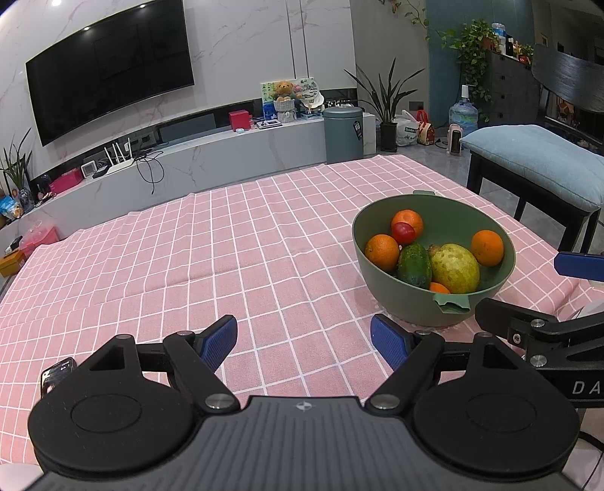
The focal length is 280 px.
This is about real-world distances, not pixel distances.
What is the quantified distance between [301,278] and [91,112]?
1973mm

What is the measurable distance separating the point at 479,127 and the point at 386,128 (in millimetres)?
1096

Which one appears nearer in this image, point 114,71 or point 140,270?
point 140,270

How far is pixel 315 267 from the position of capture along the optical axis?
39.3 cm

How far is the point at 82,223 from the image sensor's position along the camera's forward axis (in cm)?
153.4

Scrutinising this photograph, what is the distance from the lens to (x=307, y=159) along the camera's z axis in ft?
6.140

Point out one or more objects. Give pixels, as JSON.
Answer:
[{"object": "smartwatch", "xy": [56, 374]}]

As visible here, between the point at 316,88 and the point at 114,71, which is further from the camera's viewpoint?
the point at 316,88

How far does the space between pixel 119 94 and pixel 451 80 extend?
9.235 feet

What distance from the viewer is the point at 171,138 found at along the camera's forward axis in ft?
5.714

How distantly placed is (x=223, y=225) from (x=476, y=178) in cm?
73.0

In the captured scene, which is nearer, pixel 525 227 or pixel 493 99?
pixel 525 227

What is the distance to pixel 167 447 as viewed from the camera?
0.042 meters

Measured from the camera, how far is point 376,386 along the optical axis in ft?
0.791

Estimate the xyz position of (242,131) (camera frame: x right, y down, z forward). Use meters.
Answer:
(-0.400, -0.781, 1.678)

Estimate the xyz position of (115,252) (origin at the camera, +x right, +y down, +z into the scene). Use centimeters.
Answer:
(-39.3, 0.1, 49.0)

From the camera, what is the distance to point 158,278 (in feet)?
1.324

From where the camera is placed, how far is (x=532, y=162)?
47.2cm
